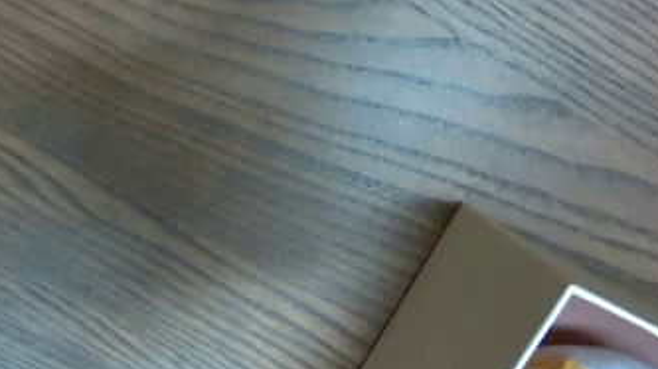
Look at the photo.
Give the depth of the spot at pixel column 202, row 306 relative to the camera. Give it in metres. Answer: 0.265m
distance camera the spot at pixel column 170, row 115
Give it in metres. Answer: 0.248m
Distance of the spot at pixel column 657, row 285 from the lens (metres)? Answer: 0.290m
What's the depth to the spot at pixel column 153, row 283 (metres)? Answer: 0.260m
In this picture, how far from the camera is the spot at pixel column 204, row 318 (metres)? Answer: 0.266m
